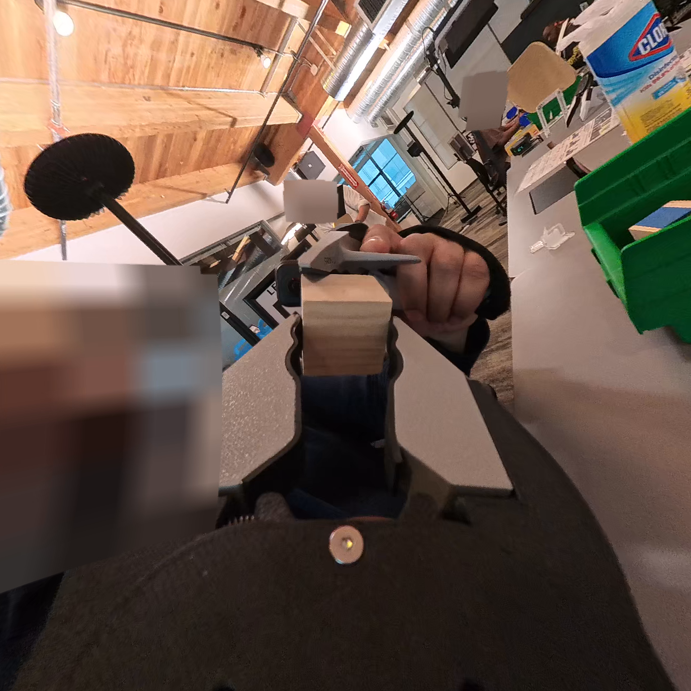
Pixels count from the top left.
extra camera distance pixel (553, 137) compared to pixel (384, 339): 1.034 meters
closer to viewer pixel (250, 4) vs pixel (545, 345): pixel (545, 345)
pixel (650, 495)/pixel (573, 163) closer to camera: pixel (650, 495)
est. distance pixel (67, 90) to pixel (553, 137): 3.443 meters
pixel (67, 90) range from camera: 2.291 meters
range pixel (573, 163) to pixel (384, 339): 0.958 meters
